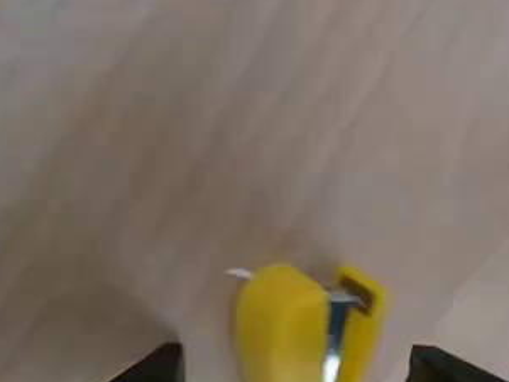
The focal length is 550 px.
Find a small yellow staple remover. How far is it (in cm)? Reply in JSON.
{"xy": [300, 362], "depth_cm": 10.1}
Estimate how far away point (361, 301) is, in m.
0.10
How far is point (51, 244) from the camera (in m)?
0.09
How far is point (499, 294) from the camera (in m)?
0.14
